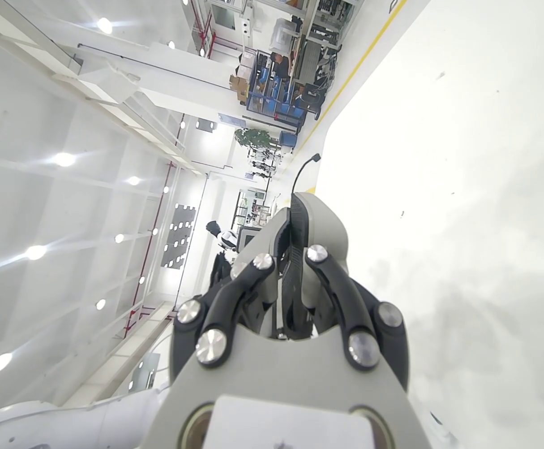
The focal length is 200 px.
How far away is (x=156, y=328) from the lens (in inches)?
271.60

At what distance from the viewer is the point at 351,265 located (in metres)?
0.394

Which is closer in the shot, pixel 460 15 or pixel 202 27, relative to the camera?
pixel 460 15

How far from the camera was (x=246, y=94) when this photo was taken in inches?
161.85

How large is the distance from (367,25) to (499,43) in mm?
2977

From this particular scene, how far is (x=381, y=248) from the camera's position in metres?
0.315

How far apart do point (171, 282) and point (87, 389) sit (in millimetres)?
2882

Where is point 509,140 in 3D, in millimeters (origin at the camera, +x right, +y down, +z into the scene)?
(223, -79, 161)

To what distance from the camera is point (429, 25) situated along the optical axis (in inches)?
11.13

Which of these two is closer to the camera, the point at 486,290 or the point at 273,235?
the point at 273,235

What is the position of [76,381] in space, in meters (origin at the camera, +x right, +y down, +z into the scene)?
(-4.735, 3.778, 5.716)

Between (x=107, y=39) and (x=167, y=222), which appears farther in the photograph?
(x=167, y=222)

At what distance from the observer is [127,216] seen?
250.33 inches

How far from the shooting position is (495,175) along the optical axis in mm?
170

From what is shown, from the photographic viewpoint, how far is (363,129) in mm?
446

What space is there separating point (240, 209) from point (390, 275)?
23.429 ft

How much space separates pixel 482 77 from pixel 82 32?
6.226 m

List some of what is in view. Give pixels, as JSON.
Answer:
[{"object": "zip tie", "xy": [296, 175]}]
